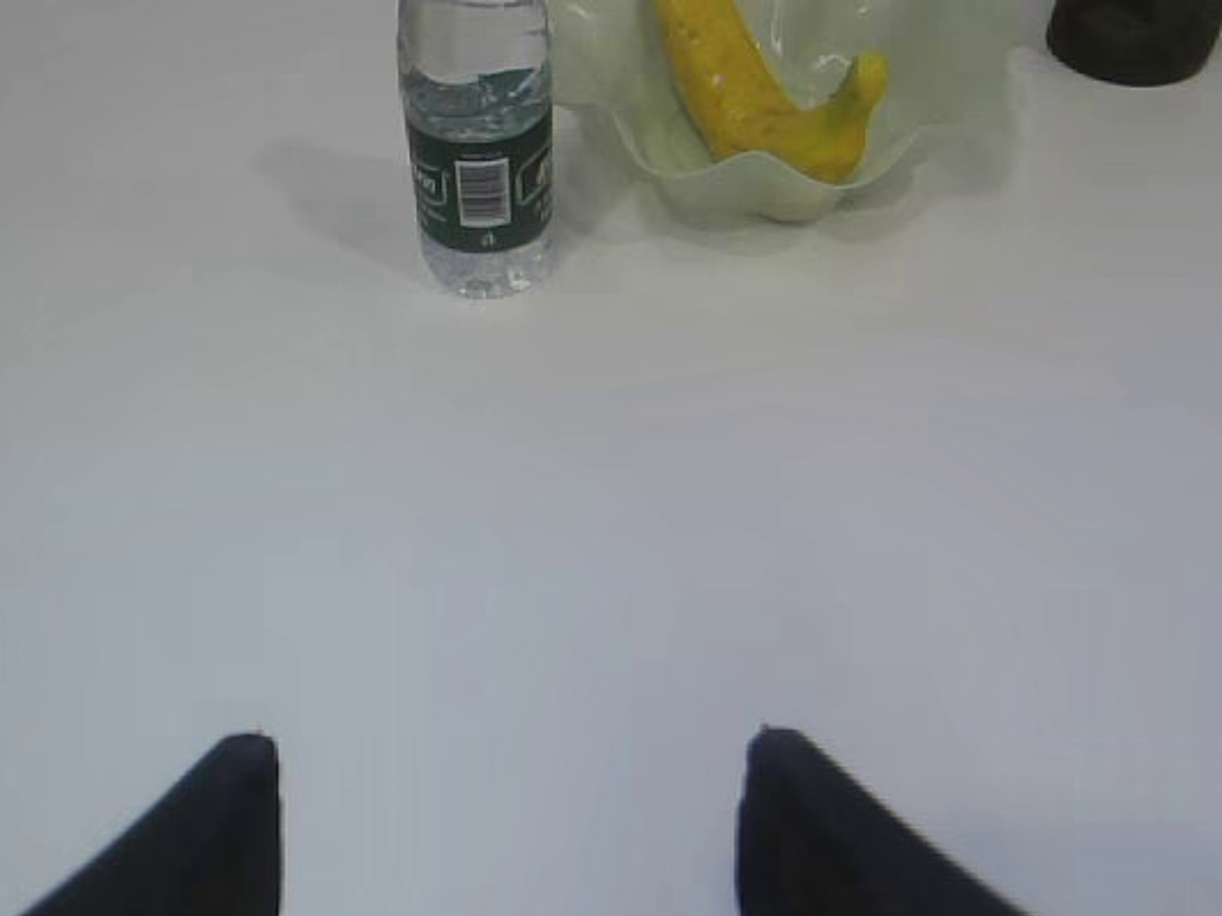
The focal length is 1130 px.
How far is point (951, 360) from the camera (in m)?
0.448
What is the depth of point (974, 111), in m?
0.490
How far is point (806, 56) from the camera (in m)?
0.577
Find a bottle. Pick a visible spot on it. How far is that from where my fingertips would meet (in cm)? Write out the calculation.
Where the fingertips would meet: at (508, 813), depth ~ 12.0 cm
Bottle: at (472, 56), depth ~ 40.8 cm
Forward = object depth - fingertip depth = 40.8 - 12.0 = 28.8 cm
Right of the fingertips ~ -0.7 cm
Down from the fingertips ~ -19.6 cm
Distance = sqrt(forward**2 + right**2 + down**2) = sqrt(28.8**2 + (-0.7)**2 + (-19.6)**2) = 34.8 cm
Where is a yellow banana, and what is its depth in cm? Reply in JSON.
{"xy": [739, 104], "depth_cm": 51.2}
